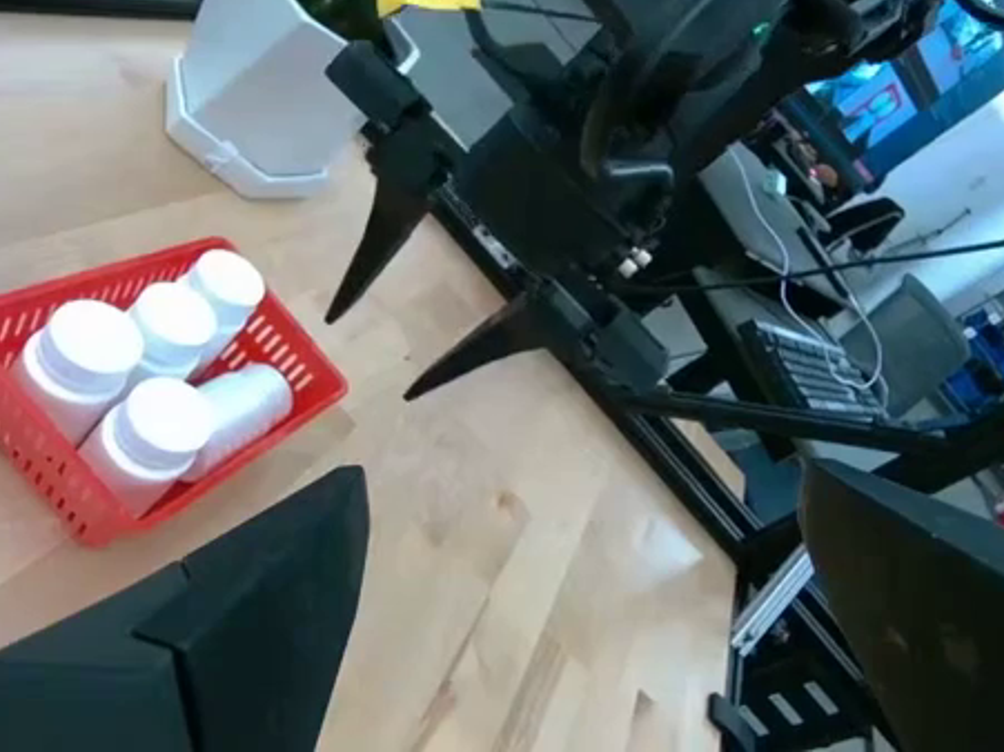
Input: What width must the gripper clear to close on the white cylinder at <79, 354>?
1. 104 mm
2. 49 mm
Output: 2
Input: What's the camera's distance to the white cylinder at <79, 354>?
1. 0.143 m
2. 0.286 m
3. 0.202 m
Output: 2
